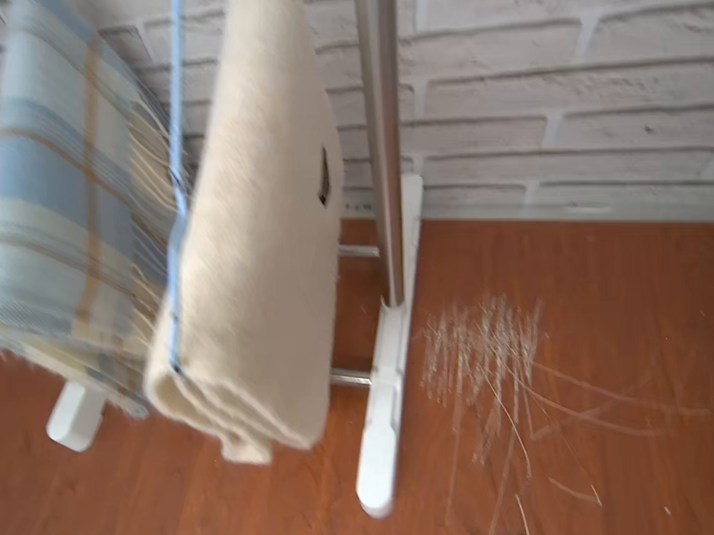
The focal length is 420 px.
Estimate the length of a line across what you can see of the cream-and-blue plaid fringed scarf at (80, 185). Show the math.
Actual size ≈ 33.2 cm
Edge pixels: (55, 372), (101, 39)
Size in the image = √((101 − 55)² + (372 − 39)²) = 336 px
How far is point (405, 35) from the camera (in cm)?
42.2
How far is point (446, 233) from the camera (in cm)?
55.6
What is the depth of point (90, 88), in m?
0.420
